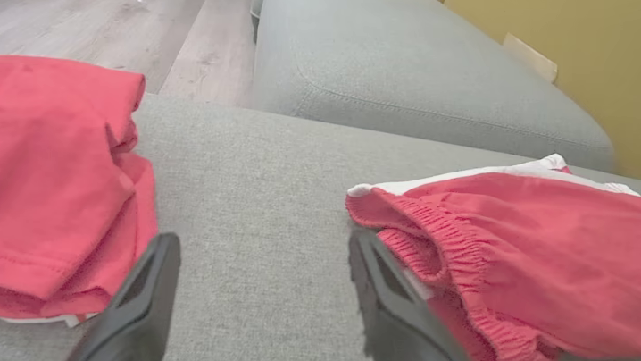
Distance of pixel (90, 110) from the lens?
About 19.5 centimeters.

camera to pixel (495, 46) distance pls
About 104.3 centimeters.

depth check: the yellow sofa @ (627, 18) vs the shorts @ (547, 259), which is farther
The yellow sofa.

